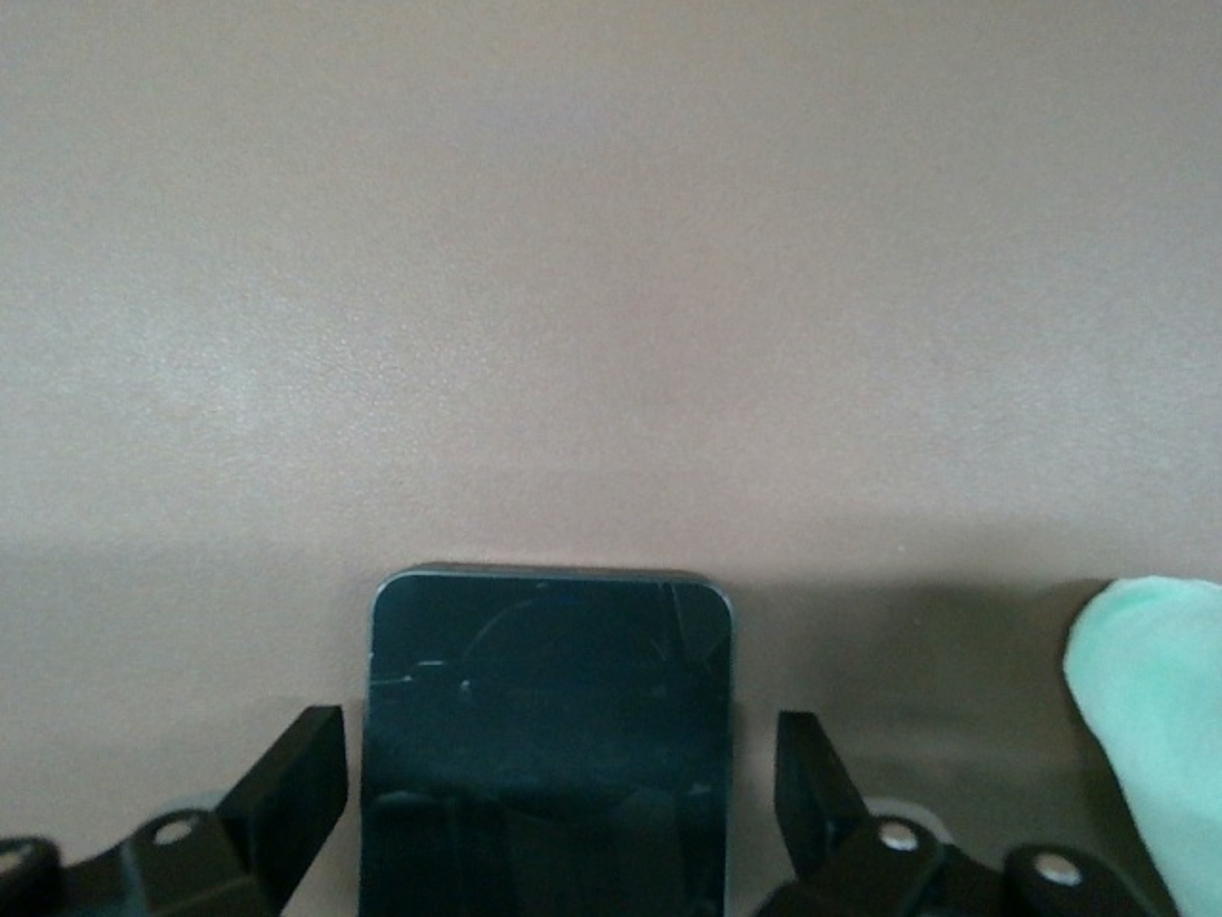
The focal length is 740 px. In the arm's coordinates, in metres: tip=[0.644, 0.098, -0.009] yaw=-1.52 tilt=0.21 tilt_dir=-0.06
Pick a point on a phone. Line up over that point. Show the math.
Phone: pixel (550, 734)
Where the gripper would land: (567, 730)
Offset right in the picture ≈ -0.003 m
Offset up in the picture ≈ 0.004 m
Picture right, in the arm's axes = (cos(yaw), sin(yaw)) = (cos(-1.52), sin(-1.52)) = (0.051, -0.999)
Picture up, in the arm's axes = (-sin(yaw), cos(yaw)) = (0.999, 0.051)
Move = offset right * picture right + offset up * picture up = -0.003 * (0.051, -0.999) + 0.004 * (0.999, 0.051) = (0.004, 0.003) m
Goal = tip + move = (0.644, 0.098) + (0.004, 0.003) = (0.648, 0.101) m
Distance to move = sqrt(0.004^2 + 0.003^2) = 0.005 m
Lined up before the move (within 0.02 m)? 0.005 < 0.02, so yes
